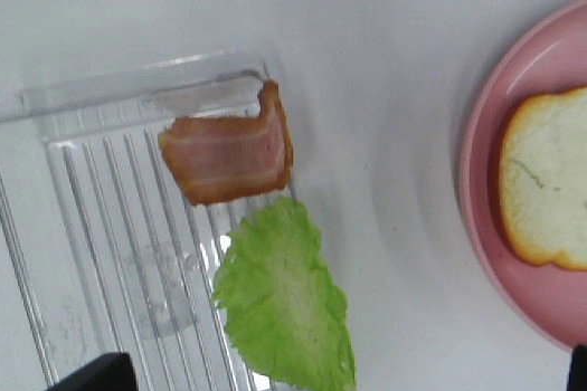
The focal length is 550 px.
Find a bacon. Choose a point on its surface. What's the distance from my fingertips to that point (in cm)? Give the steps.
Where the fingertips would meet: at (351, 388), depth ≈ 12.1 cm
Bacon: at (221, 159), depth ≈ 29.9 cm
Forward = object depth - fingertip depth = 29.9 - 12.1 = 17.8 cm
Right of the fingertips ≈ -7.0 cm
Down from the fingertips ≈ -7.7 cm
Total distance = √(forward² + right² + down²) = √(17.8² + (-7.0)² + (-7.7)²) = 20.6 cm
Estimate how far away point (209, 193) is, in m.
0.298
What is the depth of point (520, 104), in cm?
29.9
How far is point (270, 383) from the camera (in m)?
0.319
